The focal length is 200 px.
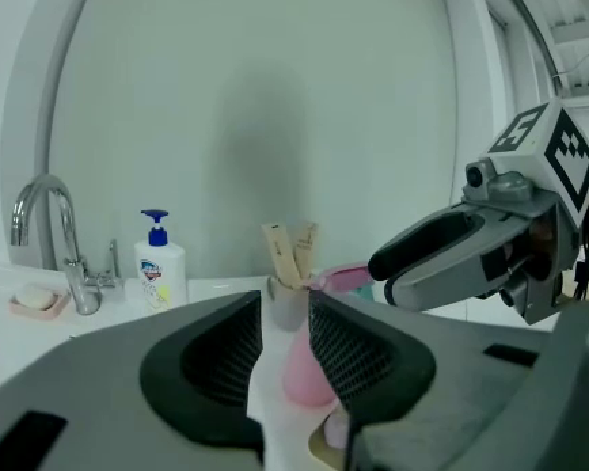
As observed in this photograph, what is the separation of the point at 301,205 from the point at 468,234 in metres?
0.501

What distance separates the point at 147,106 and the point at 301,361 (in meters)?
0.621

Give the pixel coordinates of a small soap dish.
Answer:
(38, 314)

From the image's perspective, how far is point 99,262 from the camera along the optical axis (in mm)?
451

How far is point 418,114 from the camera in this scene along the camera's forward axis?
65.9cm

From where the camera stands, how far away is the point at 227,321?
0.284 ft

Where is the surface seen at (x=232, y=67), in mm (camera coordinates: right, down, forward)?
(-165, -441, 414)

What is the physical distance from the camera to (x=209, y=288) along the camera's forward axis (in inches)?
16.74

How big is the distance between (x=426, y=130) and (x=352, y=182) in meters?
0.445

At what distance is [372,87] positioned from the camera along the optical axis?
560mm

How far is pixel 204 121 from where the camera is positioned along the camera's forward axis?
0.441 meters

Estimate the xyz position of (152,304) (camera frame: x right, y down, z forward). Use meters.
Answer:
(-0.246, 0.132, 0.321)

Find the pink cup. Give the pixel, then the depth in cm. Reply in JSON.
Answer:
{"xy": [307, 368], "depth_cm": 23.9}

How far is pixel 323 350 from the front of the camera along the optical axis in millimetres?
106

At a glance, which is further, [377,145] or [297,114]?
[377,145]

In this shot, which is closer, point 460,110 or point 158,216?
point 158,216

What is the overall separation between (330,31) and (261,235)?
2.275 feet

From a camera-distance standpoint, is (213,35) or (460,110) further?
(460,110)

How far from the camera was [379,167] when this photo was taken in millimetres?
656
